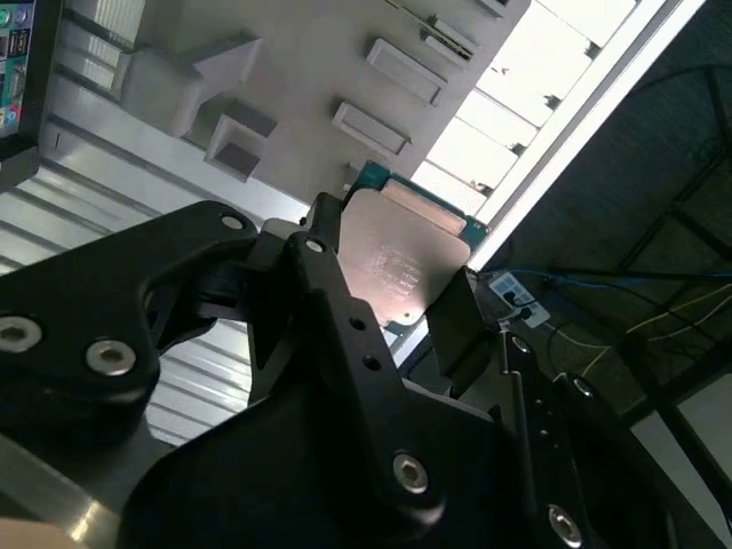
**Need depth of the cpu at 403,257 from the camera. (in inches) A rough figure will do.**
6 inches

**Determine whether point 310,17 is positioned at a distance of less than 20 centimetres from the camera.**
no

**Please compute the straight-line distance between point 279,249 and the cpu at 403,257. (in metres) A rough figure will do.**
0.05 metres

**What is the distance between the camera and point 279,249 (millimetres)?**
112 millimetres

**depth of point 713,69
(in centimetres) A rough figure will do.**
105 centimetres

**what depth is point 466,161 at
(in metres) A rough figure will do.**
0.35 metres

